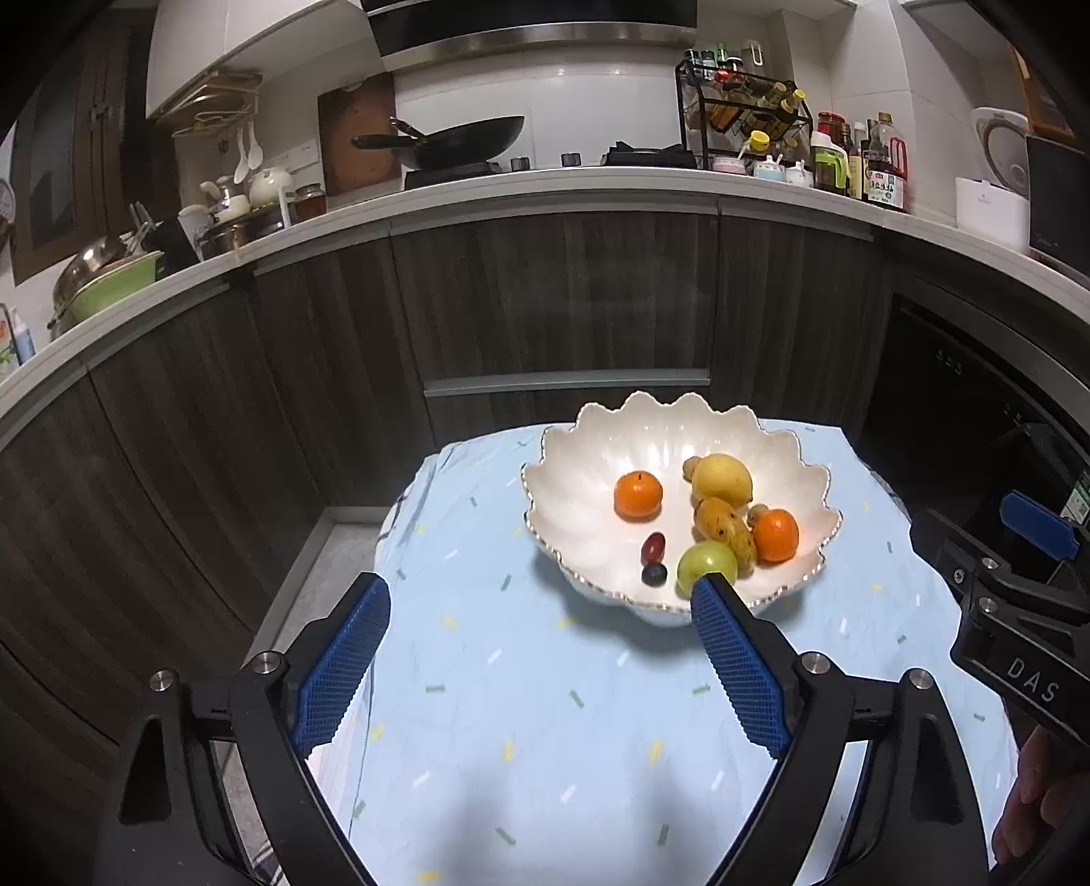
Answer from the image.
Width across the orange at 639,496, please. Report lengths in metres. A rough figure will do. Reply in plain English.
The real-world width of the orange at 639,496 is close to 0.05 metres.
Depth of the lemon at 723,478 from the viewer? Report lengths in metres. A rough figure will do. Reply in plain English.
The camera is separated from the lemon at 723,478 by 0.36 metres.
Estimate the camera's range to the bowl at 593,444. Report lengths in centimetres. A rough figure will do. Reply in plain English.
Seen from the camera, the bowl at 593,444 lies at a depth of 44 centimetres.
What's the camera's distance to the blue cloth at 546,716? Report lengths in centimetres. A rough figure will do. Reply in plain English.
The blue cloth at 546,716 is at a depth of 25 centimetres.
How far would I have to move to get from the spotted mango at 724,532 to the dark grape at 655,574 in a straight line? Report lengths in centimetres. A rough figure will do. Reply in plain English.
The 3D distance between the spotted mango at 724,532 and the dark grape at 655,574 comes to 7 centimetres.
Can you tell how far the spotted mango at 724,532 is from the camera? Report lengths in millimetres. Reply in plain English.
The distance from the camera to the spotted mango at 724,532 is 312 millimetres.
